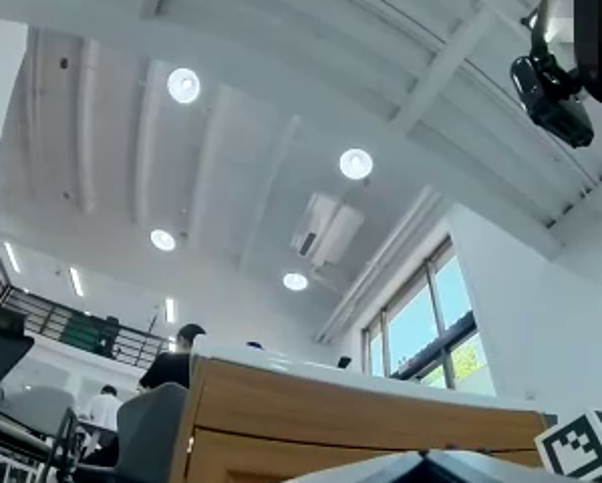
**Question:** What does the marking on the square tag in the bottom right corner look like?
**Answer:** It is a blocky black-and-white pattern, like a fiducial marker.

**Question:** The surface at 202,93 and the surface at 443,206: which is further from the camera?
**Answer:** surface at 202,93

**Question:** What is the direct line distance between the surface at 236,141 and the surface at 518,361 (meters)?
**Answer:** 6.02

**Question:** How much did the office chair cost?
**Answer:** Can't tell from the photo.

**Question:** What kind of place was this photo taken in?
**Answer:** It was taken indoors, in a large, high-ceilinged room with a railed upper level.

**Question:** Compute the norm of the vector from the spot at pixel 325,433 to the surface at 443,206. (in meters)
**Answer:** 5.18

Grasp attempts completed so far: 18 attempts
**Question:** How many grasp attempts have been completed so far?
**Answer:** So far, 18 grasp attempts have been completed.

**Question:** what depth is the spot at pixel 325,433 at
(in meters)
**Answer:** 0.29

